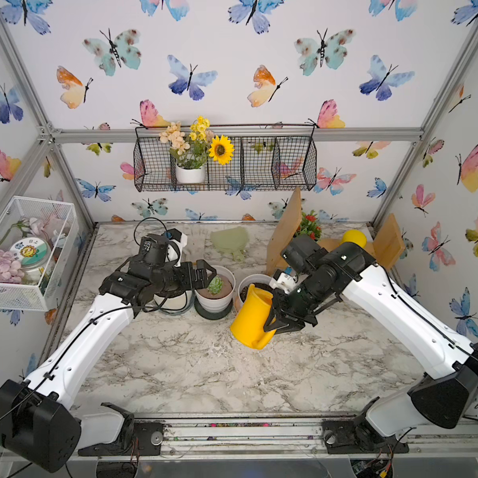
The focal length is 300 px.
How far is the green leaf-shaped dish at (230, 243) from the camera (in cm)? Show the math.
Actual span ≈ 13.2 cm
Opposite edges: (213, 243), (247, 243)
Span in the image = 247 - 213 = 34 px
Depth = focal length * actual span / span in the image = 300 * 13.2 / 34 = 116.5 cm
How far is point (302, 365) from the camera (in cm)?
87.6
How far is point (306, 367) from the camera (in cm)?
87.2
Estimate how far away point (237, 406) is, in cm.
80.6
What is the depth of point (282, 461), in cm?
72.8
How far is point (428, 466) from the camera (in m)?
0.726
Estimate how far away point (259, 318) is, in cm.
69.8
